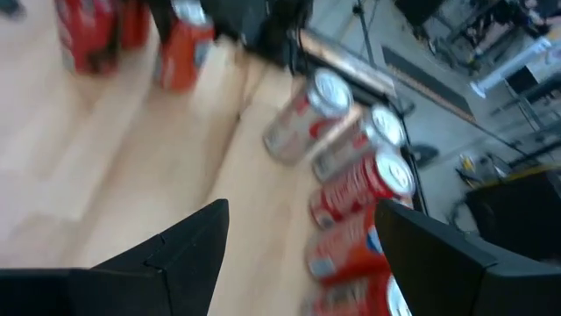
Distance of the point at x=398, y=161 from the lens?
31.6 cm
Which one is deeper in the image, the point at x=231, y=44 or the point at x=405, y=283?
the point at x=231, y=44
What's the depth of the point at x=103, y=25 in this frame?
31.3 cm
